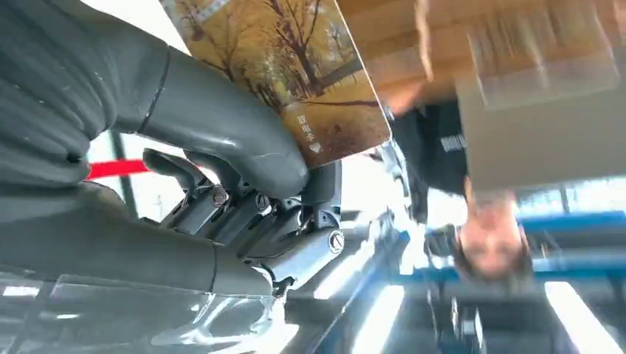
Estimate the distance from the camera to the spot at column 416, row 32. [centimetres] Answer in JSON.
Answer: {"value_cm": 18.1}
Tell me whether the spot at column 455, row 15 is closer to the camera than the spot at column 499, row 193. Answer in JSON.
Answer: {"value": true}
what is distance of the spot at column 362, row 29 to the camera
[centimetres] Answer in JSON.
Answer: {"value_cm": 18.4}
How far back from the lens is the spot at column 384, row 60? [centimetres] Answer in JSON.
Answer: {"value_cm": 19.7}
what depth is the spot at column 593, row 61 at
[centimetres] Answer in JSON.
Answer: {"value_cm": 16.0}
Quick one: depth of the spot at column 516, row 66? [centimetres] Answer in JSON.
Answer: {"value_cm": 17.8}
